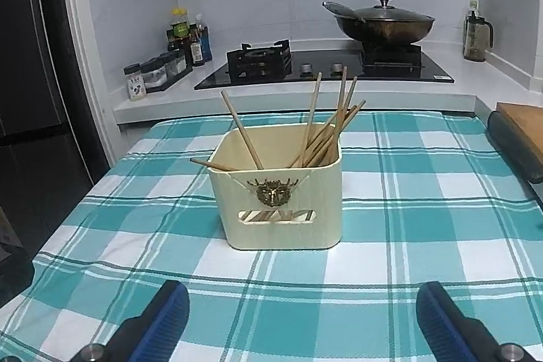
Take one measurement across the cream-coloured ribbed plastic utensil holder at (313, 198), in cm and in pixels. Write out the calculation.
Physical size ~ 15.3 cm
Opposite edges: (213, 189), (341, 185)
Size in pixels = sqrt((341 - 213)**2 + (189 - 185)**2) = 128 px
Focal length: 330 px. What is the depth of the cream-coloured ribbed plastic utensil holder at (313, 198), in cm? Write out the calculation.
Depth = focal length * physical size / size in pixels = 330 * 15.3 / 128 = 39.4 cm
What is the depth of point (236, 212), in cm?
41.1
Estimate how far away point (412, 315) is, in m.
0.34
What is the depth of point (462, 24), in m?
1.13
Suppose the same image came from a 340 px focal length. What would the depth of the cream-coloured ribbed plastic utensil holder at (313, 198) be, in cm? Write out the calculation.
Depth = focal length * physical size / size in pixels = 340 * 15.3 / 128 = 40.6 cm
